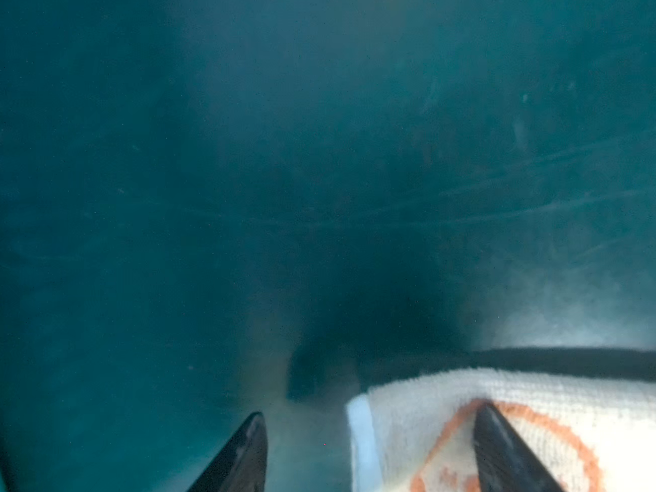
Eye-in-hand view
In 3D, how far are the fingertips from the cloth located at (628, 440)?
6.9 cm
